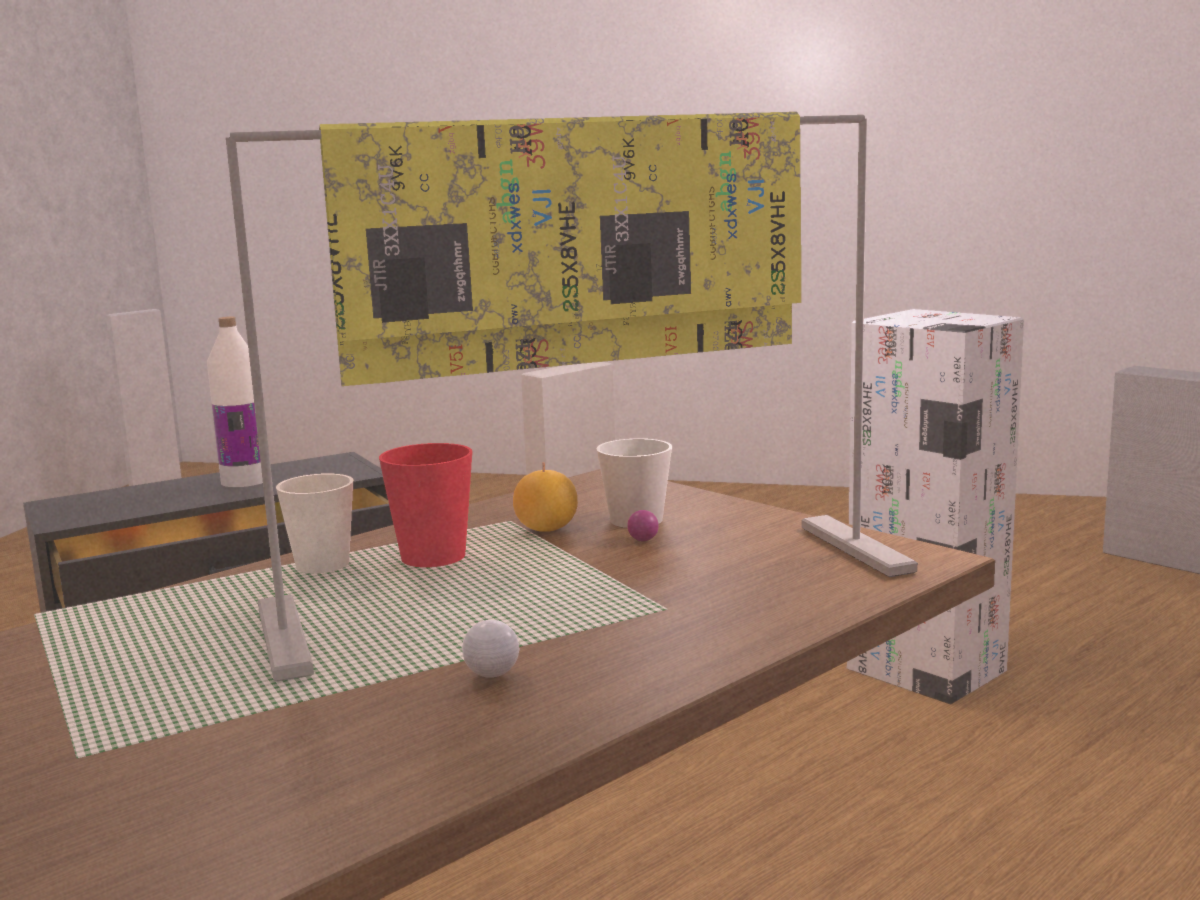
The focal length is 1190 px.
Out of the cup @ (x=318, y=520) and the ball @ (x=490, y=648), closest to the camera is the ball.
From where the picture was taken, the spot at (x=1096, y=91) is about 385 cm away.
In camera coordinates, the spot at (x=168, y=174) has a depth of 483 cm.
